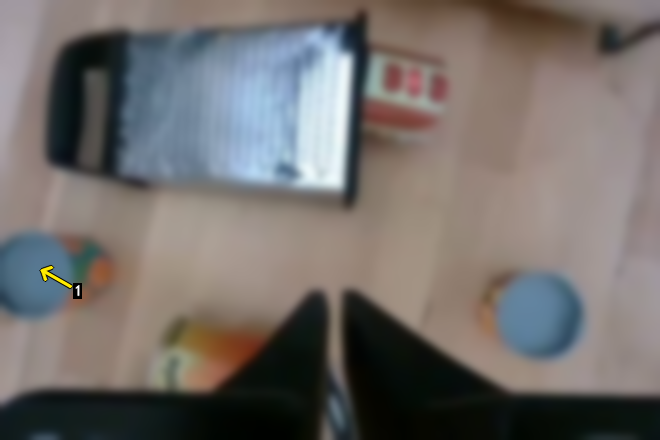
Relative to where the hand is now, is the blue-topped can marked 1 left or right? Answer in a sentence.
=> Compared with the jaws, the blue-topped can marked 1 is off to the left.
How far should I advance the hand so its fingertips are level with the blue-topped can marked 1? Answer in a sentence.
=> Only counting the approach direction, the blue-topped can marked 1 is forward of the fingertip plane by 16.8cm.
